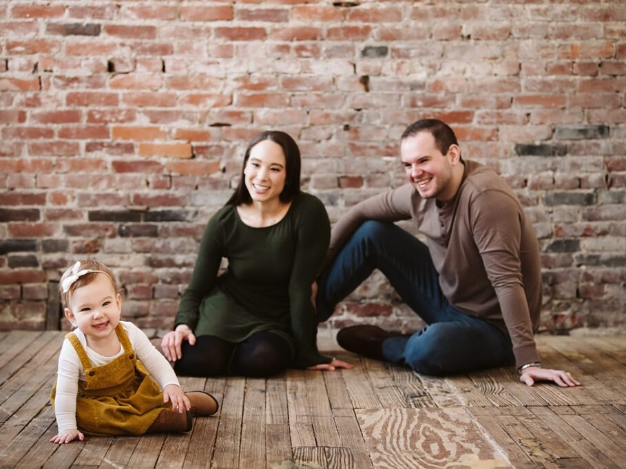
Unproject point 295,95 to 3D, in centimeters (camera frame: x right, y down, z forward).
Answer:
(-8, -65, 348)

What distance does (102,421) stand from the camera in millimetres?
2113

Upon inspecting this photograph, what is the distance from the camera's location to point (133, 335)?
2222 mm

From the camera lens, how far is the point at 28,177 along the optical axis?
347 centimetres

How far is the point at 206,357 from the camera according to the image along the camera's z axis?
277 centimetres

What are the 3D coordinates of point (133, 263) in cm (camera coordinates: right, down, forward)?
(-85, 14, 354)

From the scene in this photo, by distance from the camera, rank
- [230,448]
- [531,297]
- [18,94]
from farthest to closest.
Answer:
[18,94] > [531,297] > [230,448]

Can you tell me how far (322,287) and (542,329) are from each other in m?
1.17

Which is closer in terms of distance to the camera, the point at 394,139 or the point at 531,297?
the point at 531,297

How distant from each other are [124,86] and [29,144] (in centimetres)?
52

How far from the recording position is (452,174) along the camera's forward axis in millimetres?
2818

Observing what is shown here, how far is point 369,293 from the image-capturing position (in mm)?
3606

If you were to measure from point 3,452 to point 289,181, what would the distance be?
1.43 metres

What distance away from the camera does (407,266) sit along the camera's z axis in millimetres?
3116

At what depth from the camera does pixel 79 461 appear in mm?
1942

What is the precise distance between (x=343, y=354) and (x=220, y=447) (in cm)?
119

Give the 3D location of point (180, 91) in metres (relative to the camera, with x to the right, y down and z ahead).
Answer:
(-0.62, -0.67, 3.45)

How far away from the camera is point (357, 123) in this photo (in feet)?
11.5

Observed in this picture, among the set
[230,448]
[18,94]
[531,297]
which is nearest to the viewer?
[230,448]

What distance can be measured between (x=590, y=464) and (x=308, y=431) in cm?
77

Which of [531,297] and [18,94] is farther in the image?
[18,94]

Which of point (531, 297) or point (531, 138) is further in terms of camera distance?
point (531, 138)

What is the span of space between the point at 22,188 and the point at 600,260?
2.77 metres
